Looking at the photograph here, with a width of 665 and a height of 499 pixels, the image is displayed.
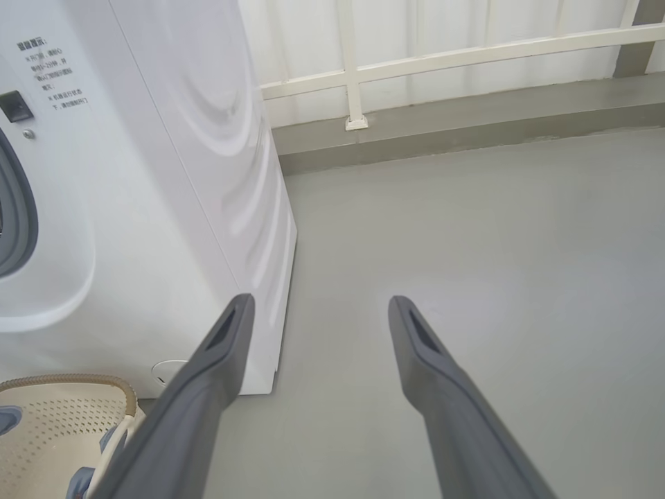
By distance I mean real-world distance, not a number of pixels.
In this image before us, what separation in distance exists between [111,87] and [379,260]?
0.563 meters

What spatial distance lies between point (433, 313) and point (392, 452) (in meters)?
0.232

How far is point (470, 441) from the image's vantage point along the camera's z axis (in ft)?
0.208

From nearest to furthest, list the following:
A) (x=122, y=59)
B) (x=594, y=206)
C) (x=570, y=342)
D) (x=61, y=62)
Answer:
(x=61, y=62)
(x=122, y=59)
(x=570, y=342)
(x=594, y=206)

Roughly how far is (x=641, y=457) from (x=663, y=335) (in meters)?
0.197

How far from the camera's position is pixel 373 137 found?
3.387ft

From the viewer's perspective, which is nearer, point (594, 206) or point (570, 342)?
point (570, 342)

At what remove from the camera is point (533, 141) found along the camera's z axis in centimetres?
98.4

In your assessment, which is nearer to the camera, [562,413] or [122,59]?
[122,59]

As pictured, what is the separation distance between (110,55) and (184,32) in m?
0.135

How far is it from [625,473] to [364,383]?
1.018ft

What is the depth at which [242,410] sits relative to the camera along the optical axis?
0.503m

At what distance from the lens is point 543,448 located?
0.413 metres

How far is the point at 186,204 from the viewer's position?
0.313 m

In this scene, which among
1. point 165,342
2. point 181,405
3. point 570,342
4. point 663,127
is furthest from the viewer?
point 663,127

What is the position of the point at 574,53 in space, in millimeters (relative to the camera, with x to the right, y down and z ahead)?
(751, -608, 1076)

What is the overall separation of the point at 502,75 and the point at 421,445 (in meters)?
1.150

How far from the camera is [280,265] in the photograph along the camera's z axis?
0.635 metres

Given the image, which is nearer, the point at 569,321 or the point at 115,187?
the point at 115,187

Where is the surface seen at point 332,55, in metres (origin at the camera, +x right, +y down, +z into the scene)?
(-0.002, -0.581, 1.019)

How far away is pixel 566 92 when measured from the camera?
1058 millimetres

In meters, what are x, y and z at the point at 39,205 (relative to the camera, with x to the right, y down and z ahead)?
(-0.279, -0.042, 0.303)

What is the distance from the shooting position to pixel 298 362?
55.5 centimetres
